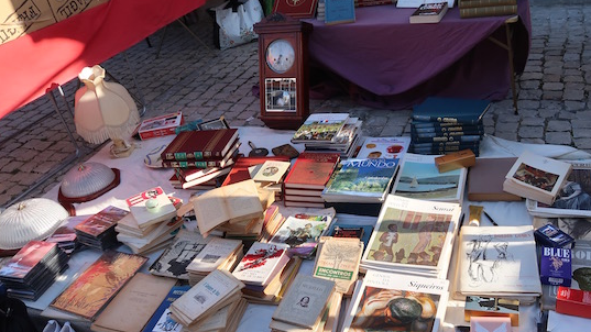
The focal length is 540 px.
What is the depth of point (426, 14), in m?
4.461
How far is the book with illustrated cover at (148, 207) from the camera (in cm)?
344.1
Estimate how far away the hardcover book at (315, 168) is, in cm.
383.4
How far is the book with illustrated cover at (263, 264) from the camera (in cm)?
308.2
